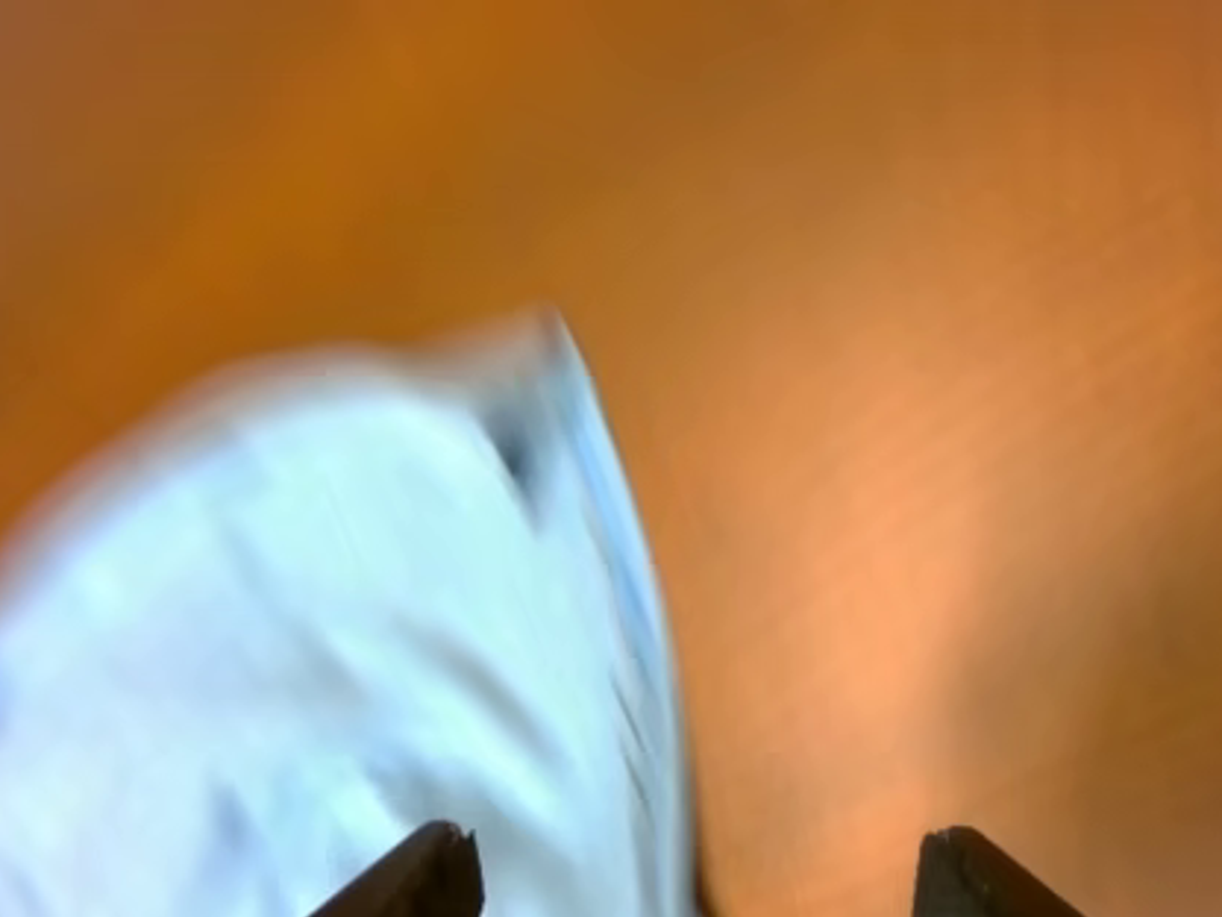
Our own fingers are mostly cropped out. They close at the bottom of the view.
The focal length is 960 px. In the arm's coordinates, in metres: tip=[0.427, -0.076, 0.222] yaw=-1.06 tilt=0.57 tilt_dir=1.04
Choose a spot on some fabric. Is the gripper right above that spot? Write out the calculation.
Fabric: pixel (306, 645)
Where the gripper would land: (911, 668)
Error right in the picture ~ -0.239 m
Error up in the picture ~ 0.002 m
Picture right, in the arm's axes = (cos(yaw), sin(yaw)) = (cos(-1.06), sin(-1.06)) = (0.489, -0.872)
Picture up, in the arm's axes = (-sin(yaw), cos(yaw)) = (0.872, 0.489)
Move = error right * picture right + error up * picture up = -0.239 * (0.489, -0.872) + 0.002 * (0.872, 0.489) = (-0.115, 0.209) m
Goal = tip + move = (0.427, -0.076) + (-0.115, 0.209) = (0.312, 0.133) m
Length of the move = sqrt((-0.115)**2 + 0.209**2) = 0.239 m
Lined up (within 0.02 m)? 0.239 >= 0.02, so no
